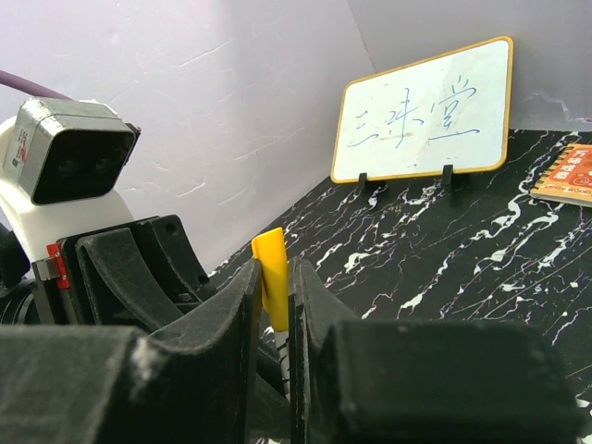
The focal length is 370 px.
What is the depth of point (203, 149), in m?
0.672
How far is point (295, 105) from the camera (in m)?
0.732
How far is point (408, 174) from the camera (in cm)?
58.0
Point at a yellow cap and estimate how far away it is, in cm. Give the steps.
Location: (268, 245)
Opposite edges: (266, 232), (282, 330)
Size in the image = sqrt((282 - 266)^2 + (330 - 232)^2) = 99 px
Real size: about 4.0 cm
Distance = focal length * real size / size in the image = 370 * 4.0 / 99 = 14.9 cm
